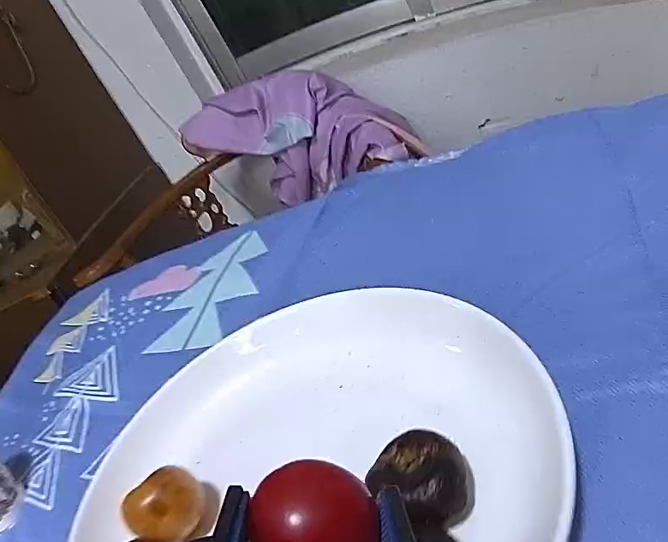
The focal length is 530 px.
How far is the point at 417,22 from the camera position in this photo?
118.1cm

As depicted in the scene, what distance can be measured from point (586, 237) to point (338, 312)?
0.535ft

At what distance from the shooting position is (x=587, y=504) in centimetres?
18.1

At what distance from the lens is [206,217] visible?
1.15 meters

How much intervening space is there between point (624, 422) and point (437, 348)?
10.1 centimetres

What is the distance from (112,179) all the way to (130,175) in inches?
2.70

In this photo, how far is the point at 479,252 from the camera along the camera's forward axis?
33.7 centimetres

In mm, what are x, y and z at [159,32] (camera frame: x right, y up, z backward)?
(-427, 627, -1201)

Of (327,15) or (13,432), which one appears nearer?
(13,432)

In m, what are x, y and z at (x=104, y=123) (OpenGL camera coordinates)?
(-0.593, 0.410, -1.267)

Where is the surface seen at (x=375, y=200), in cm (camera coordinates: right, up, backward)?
(3.5, 6.0, -44.3)

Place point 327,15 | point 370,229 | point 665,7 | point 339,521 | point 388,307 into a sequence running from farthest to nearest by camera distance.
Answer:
1. point 327,15
2. point 665,7
3. point 370,229
4. point 388,307
5. point 339,521

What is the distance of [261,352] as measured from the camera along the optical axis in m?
0.32

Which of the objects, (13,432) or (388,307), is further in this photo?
(13,432)

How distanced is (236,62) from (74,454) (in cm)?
124.6

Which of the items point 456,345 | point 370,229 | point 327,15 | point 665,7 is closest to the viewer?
point 456,345

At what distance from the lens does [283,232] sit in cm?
46.6

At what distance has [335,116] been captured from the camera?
94.2cm

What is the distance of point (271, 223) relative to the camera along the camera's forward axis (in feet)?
1.64

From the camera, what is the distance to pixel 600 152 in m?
0.37

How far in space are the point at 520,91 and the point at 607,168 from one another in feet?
2.92

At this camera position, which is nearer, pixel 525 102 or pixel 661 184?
pixel 661 184

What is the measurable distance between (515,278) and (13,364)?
50.71 inches
